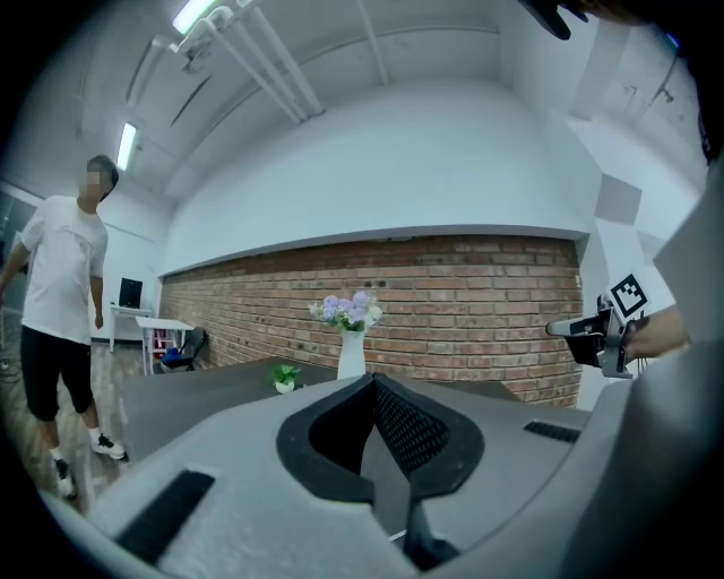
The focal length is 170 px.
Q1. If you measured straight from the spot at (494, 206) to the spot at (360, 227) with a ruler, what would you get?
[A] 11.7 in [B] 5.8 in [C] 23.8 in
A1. [C] 23.8 in

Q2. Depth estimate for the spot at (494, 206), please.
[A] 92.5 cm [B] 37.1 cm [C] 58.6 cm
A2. [C] 58.6 cm

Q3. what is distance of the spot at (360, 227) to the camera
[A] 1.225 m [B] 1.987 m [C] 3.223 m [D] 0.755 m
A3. [D] 0.755 m

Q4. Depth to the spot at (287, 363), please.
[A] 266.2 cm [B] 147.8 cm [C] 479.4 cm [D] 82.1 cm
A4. [D] 82.1 cm

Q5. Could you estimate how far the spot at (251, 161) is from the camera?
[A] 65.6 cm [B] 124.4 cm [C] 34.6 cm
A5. [B] 124.4 cm

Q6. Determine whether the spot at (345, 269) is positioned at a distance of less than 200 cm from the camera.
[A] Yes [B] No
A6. [A] Yes

